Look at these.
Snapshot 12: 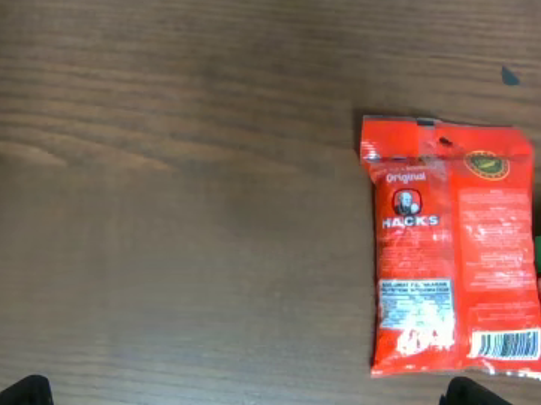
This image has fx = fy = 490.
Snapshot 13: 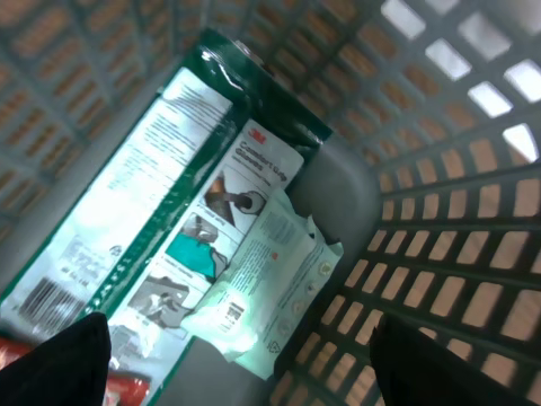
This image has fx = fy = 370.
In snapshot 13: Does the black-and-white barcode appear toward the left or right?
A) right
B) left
B
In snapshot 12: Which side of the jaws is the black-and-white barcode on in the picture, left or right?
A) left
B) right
B
